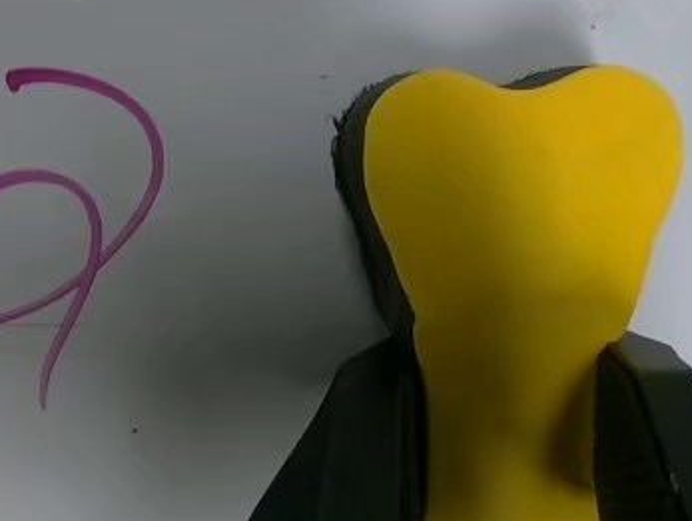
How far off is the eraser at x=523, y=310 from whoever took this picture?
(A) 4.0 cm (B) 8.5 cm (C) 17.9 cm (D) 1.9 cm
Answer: (B)
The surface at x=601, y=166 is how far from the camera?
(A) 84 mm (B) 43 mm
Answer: (A)
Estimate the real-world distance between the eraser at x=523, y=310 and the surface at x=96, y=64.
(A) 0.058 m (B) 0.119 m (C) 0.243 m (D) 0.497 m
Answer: (A)
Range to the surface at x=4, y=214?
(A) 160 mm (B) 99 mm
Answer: (B)
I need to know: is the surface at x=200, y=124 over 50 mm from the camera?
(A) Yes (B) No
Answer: (A)
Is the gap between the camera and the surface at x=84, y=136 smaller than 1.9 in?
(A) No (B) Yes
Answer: (A)
